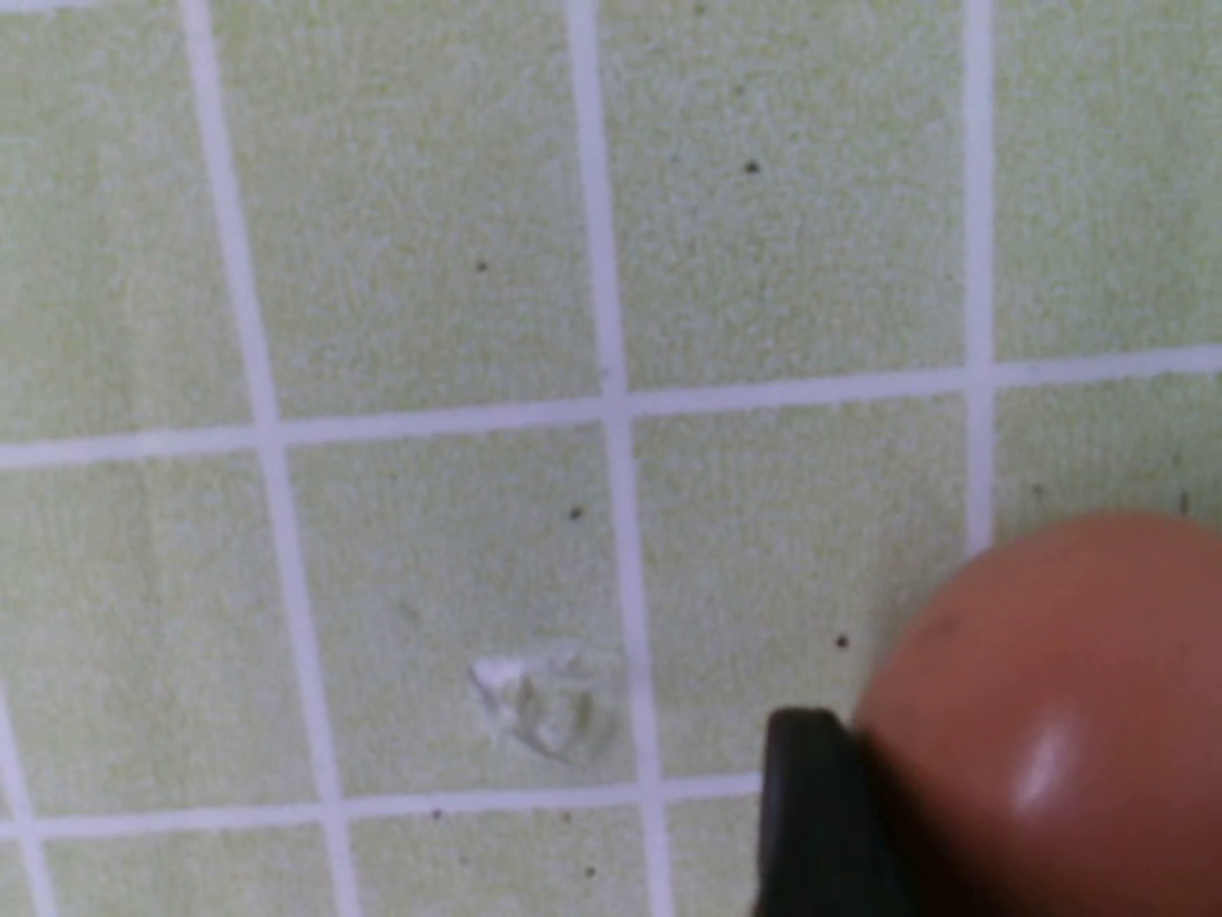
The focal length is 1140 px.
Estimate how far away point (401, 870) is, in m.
0.150
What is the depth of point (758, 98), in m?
0.123
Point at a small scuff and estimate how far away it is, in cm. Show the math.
Pixel: (545, 698)
Edges: (482, 703), (619, 703)
Size in pixels = 619 - 482 = 137 px
Actual size ≈ 1.7 cm
Depth = focal length * actual size / size in pixels = 1140 * 1.7 / 137 = 14.1 cm
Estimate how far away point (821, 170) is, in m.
0.125
